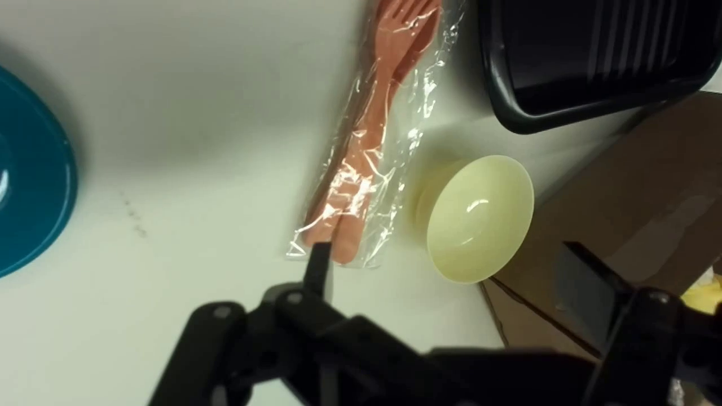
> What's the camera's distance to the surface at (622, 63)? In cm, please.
31.2
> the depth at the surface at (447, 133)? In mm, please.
265
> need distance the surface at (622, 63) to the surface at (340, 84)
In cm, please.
23.0
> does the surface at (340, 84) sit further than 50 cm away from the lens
No.
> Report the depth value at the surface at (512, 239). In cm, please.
27.3
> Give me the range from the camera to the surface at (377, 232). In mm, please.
264
